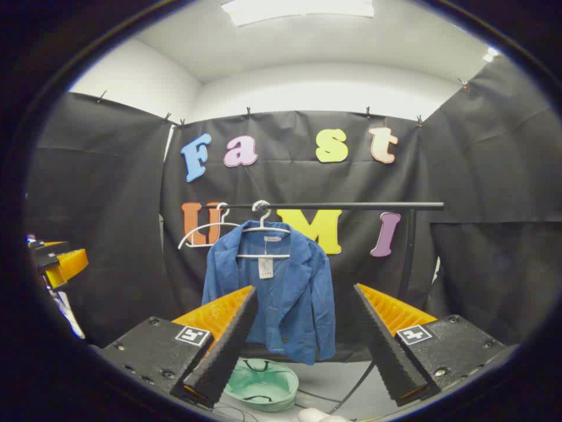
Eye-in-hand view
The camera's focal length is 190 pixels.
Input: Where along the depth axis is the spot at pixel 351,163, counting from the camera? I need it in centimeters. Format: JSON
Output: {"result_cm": 105.6}
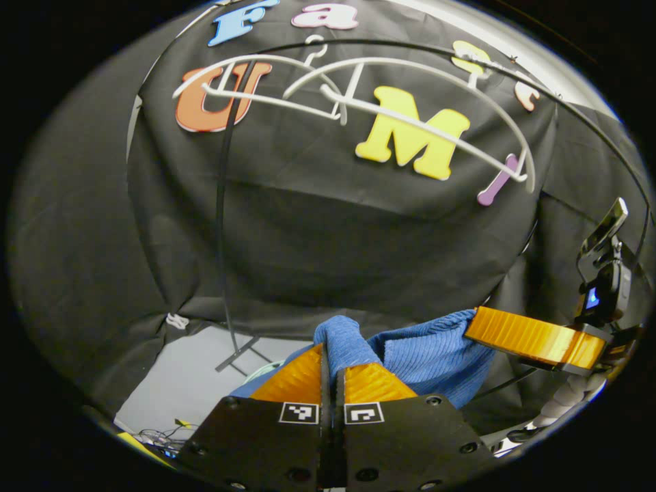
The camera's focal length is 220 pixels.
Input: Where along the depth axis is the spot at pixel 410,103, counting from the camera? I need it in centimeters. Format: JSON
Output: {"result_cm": 46.9}
